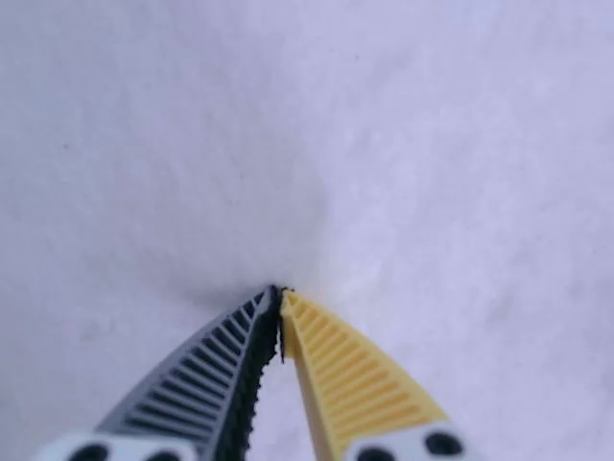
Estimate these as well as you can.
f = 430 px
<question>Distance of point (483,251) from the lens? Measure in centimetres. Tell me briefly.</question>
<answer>From where the picture was taken, point (483,251) is about 12.2 cm away.</answer>
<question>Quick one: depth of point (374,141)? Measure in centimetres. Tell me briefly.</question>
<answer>The z-distance from the camera to point (374,141) is 11.5 cm.</answer>
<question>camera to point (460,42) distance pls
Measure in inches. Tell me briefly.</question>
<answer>The z-distance from the camera to point (460,42) is 4.4 in.</answer>
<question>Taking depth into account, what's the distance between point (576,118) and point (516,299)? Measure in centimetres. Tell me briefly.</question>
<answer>Point (516,299) lies at a distance from point (576,118) of about 5.2 cm.</answer>
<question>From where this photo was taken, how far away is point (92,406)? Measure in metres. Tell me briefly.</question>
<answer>The range from the camera to point (92,406) is 0.129 m.</answer>
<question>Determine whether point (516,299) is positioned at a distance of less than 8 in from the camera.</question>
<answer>yep</answer>
